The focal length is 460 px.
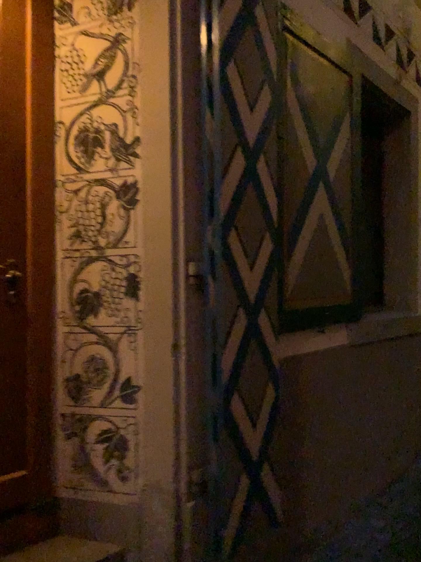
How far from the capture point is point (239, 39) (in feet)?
5.74

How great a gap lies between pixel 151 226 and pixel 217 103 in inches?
19.7

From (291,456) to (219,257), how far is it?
1111 mm

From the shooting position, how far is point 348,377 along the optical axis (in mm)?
2643

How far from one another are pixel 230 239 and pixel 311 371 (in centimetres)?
99

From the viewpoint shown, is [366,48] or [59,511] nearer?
[59,511]

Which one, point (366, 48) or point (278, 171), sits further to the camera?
point (366, 48)

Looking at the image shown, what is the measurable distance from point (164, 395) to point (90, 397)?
13.8 inches

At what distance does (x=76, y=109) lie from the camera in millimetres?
1910

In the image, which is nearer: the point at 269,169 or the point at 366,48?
the point at 269,169

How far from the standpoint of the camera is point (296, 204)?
221cm

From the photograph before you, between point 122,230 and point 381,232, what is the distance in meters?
2.49

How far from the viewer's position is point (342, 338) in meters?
2.57

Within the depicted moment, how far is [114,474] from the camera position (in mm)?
1816

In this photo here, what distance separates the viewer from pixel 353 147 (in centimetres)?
273

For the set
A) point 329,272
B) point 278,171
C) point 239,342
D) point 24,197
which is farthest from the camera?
point 329,272

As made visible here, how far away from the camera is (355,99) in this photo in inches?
110

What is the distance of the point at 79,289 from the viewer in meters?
1.88

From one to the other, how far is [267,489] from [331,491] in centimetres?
77

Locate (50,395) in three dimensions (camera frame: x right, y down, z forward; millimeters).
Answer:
(-646, 487, 1884)

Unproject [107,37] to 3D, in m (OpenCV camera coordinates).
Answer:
(-0.41, -0.95, 1.85)

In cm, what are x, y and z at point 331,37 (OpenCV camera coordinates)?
(68, -132, 259)

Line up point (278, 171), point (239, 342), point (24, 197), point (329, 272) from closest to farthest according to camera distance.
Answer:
point (239, 342), point (24, 197), point (278, 171), point (329, 272)
